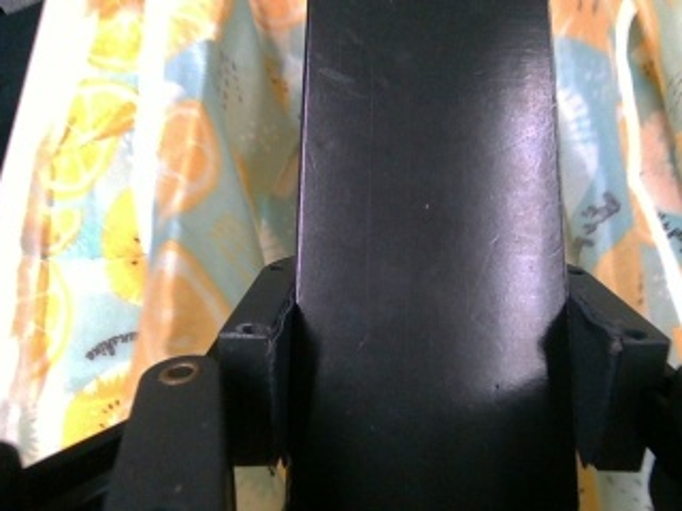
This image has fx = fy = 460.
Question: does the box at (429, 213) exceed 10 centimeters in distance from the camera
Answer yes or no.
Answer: no

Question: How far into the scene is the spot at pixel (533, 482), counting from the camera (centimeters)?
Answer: about 7.5 centimeters

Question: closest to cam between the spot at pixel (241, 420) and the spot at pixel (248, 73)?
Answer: the spot at pixel (241, 420)

